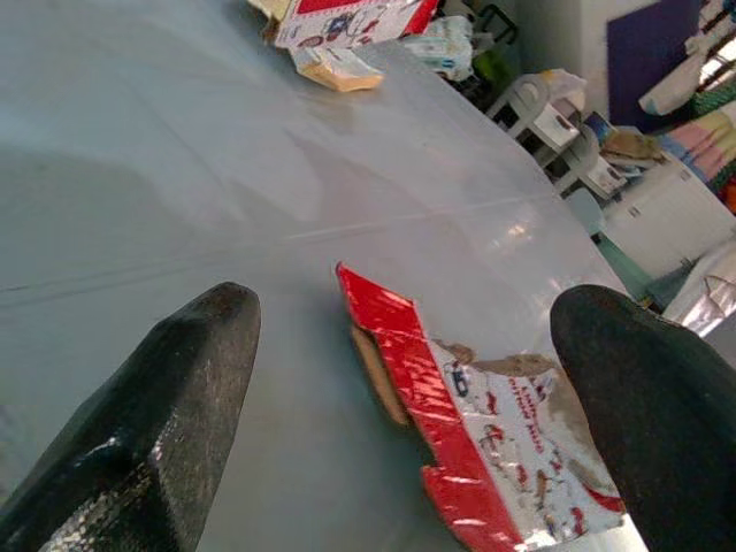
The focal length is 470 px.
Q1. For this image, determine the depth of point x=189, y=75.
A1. The estimated depth of point x=189, y=75 from the camera is 0.22 metres.

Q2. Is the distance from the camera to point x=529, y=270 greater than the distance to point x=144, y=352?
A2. Yes.

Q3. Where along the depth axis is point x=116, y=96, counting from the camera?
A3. The estimated depth of point x=116, y=96 from the camera is 0.18 metres.

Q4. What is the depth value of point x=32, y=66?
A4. From the look of it, point x=32, y=66 is 0.16 metres from the camera.

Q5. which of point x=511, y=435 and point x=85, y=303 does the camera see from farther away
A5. Between point x=511, y=435 and point x=85, y=303, the object deeper in the scene is point x=511, y=435.

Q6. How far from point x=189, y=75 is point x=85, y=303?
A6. The vector from point x=85, y=303 to point x=189, y=75 has a length of 0.15 metres.

